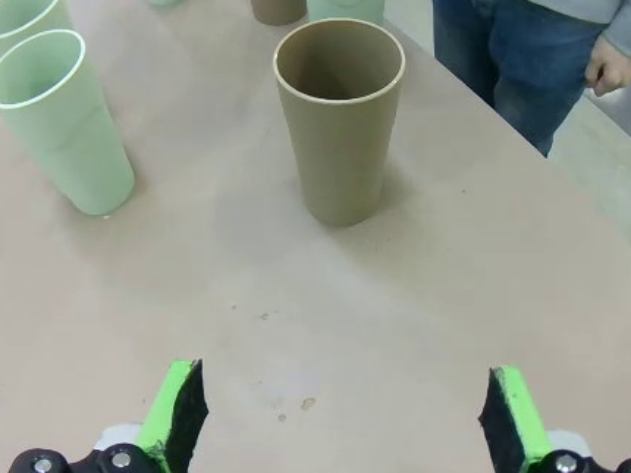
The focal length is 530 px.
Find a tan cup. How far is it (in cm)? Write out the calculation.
Pixel: (341, 66)
Edge pixels: (288, 122), (392, 122)
Apparent size = 392 - 288 = 104 px
True size ≈ 7.0 cm
Depth = focal length * true size / apparent size = 530 * 7.0 / 104 = 35.7 cm
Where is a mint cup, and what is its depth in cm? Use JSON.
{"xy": [60, 140], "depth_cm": 37.9}
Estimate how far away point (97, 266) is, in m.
0.445
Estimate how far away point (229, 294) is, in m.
0.423
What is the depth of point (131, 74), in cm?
58.2
